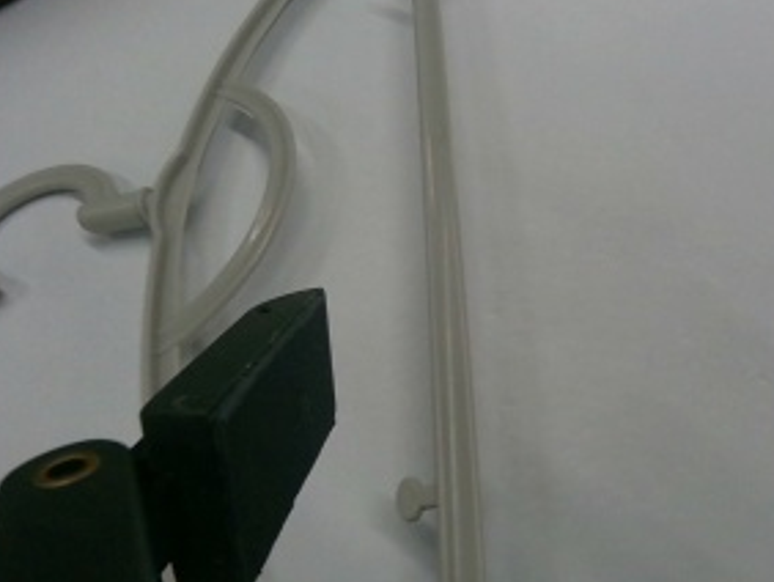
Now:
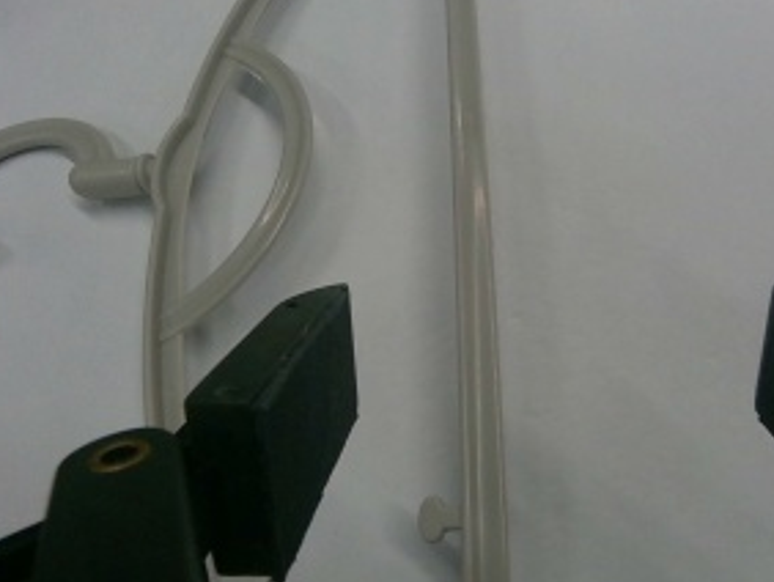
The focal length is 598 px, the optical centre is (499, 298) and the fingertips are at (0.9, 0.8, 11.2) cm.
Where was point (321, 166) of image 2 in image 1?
[307, 187]
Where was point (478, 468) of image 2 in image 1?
[454, 451]
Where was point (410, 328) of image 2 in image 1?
[391, 328]
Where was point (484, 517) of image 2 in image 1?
[458, 499]
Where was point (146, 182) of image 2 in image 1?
[146, 212]
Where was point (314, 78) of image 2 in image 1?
[299, 109]
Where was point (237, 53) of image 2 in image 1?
[227, 93]
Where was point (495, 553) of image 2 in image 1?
[469, 533]
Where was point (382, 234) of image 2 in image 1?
[365, 244]
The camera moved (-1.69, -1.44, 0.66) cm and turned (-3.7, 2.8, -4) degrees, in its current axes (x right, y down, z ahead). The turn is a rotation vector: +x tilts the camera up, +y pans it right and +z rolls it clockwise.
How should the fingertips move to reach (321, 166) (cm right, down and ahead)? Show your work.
Same point in image 1: (307, 187)
Lens distortion: small
With the camera's turn undone = (307, 187) rotated by (3.7, -2.8, 4) degrees = (281, 130)
Parallax in x = 281 − 321 = -40 px
Pixels from centre = 281 − 499 = -218 px
Depth = (focal length × move right − pixels from centre × move ahead) / parallax = (598 × (-1.69) − (-218) × 0.66) / (-40) = (-1010.62 − (-143.88)) / (-40) = -866.74 / (-40) = 21.7 cm
Right of the camera = (x − centre x) × depth / focal length = (321 − 499) × 21.7 / 598 = -6.5 cm
Down from the camera = (y − centre y) × depth / focal length = (166 − 298) × 21.7 / 598 = -4.8 cm
Offset = (right, down, depth) − fingertips = (-6.5, -4.8, 21.7) − (0.9, 0.8, 11.2) = (-7.4, -5.6, 10.5) cm
Is that point where the fingertips would close? no
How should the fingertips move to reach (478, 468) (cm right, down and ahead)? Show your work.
Same point in image 1: (454, 451)
Lens distortion: small
With the camera's turn undone = (454, 451) rotated by (3.7, -2.8, 4) degrees = (416, 407)
Parallax in x = 416 − 478 = -62 px
Pixels from centre = 416 − 499 = -83 px
Depth = (focal length × move right − pixels from centre × move ahead) / parallax = (598 × (-1.69) − (-83) × 0.66) / (-62) = (-1010.62 − (-54.78)) / (-62) = -955.84 / (-62) = 15.4 cm
Right of the camera = (x − centre x) × depth / focal length = (478 − 499) × 15.4 / 598 = -0.5 cm
Down from the camera = (y − centre y) × depth / focal length = (468 − 298) × 15.4 / 598 = 4.4 cm
Offset = (right, down, depth) − fingertips = (-0.5, 4.4, 15.4) − (0.9, 0.8, 11.2) = (-1.4, 3.6, 4.2) cm
Is that point where the fingertips would close? no
